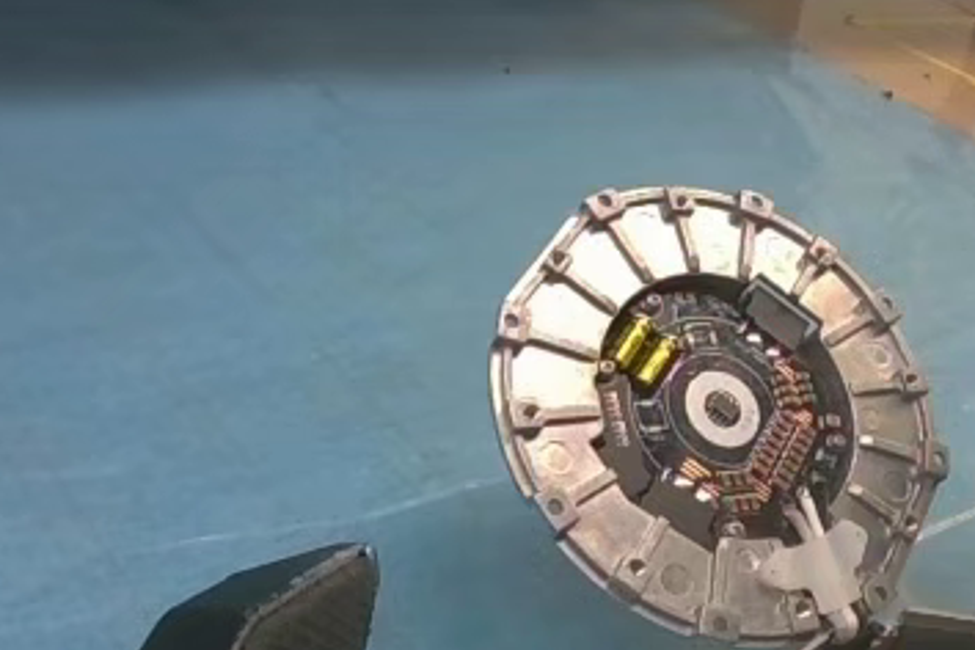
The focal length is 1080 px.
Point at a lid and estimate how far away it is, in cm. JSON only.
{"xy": [714, 414], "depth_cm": 20.6}
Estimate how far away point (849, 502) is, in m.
0.210
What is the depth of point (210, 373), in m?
0.278
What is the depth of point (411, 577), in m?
0.236
